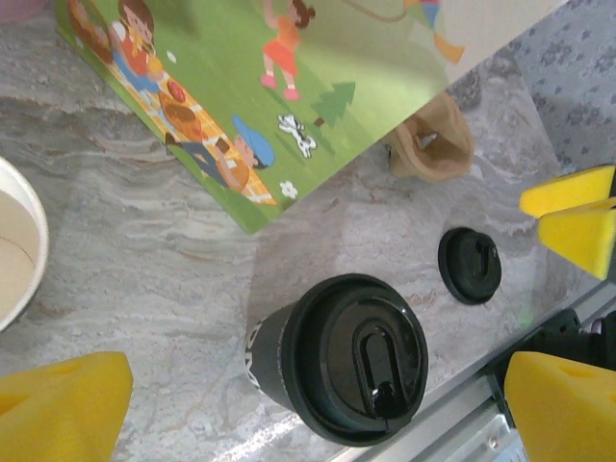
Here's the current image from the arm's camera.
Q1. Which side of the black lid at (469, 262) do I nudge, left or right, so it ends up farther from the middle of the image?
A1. Left

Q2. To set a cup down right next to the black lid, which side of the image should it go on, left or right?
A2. Right

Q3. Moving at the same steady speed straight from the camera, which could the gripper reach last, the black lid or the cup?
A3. The black lid

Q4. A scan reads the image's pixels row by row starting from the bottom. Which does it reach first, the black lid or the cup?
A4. The cup

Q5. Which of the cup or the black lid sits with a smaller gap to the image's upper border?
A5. The black lid

